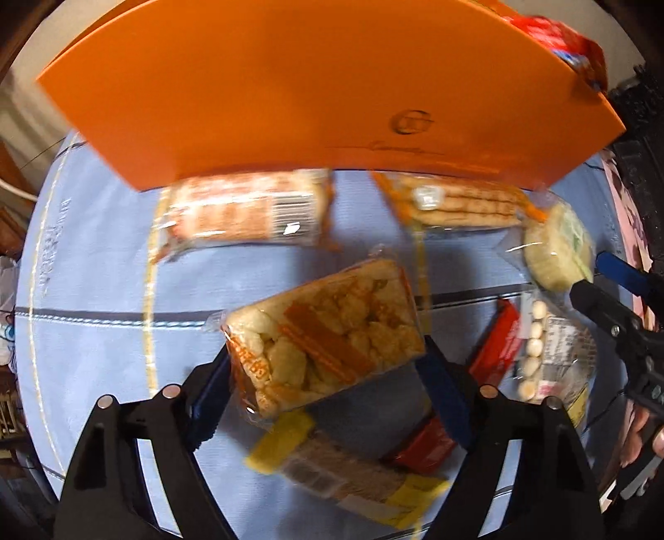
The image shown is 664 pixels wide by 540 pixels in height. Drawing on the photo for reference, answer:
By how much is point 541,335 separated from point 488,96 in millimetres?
140

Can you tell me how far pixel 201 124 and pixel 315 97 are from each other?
52 millimetres

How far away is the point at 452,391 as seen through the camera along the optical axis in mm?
72

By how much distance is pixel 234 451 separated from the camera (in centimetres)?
10.4

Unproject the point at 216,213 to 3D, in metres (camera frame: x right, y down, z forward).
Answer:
(-0.053, -0.028, 0.108)

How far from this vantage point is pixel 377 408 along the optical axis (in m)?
0.116

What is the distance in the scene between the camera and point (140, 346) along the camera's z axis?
0.363 feet

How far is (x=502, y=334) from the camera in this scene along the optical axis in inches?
4.65

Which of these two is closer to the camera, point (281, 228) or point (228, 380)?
point (228, 380)

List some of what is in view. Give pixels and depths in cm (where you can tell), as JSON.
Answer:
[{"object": "blue cloth", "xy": [96, 266]}, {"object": "orange box", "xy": [290, 91], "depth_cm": 8.1}]

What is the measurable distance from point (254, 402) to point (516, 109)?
0.581 feet

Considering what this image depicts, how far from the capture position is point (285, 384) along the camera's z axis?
8.8 cm

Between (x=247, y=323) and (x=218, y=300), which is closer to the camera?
(x=247, y=323)

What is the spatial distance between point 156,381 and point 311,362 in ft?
0.307

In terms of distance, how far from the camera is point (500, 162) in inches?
5.00

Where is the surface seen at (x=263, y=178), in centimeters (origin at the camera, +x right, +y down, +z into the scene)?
(-3.2, -4.6, 11.4)

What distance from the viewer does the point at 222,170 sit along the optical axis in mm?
127
